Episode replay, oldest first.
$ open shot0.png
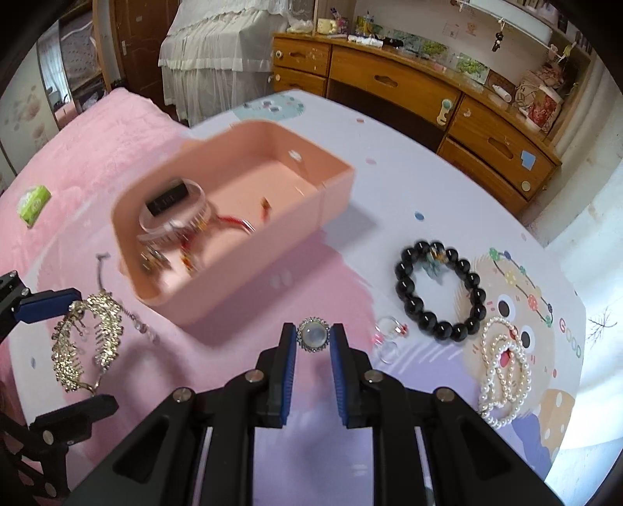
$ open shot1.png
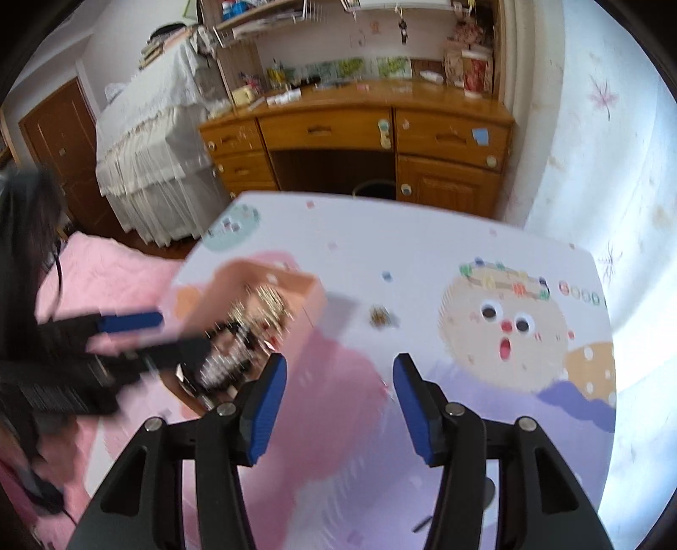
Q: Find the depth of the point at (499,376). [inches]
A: 8.5 inches
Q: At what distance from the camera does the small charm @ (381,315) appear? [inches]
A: 10.8 inches
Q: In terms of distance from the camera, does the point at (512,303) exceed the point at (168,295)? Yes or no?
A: no
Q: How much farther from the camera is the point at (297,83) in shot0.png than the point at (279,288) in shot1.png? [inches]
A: 19.8 inches
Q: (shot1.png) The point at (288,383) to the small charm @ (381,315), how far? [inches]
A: 4.8 inches
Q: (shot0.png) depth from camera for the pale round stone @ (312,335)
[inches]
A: 5.3 inches
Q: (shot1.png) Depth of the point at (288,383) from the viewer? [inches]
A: 9.8 inches
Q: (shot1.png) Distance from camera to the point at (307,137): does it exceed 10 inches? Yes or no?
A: yes
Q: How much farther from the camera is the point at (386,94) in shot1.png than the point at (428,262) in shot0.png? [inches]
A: 17.3 inches
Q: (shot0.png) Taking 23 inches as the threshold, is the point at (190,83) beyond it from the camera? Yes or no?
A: yes
